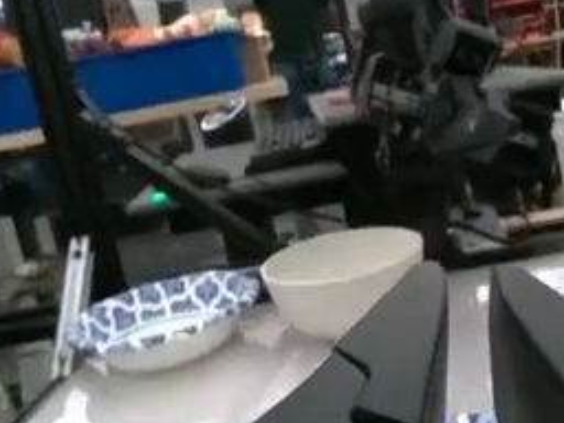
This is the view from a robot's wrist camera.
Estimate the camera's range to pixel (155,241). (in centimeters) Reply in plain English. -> From where the picture was taken, pixel (155,241) is about 88.3 cm away.
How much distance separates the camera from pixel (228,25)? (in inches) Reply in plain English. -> Looking through the camera, pixel (228,25) is about 101.6 in away.
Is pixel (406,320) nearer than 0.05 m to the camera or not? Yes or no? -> no
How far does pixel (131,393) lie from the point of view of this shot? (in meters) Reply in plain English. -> The camera is separated from pixel (131,393) by 0.689 m.
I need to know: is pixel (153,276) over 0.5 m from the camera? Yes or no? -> yes
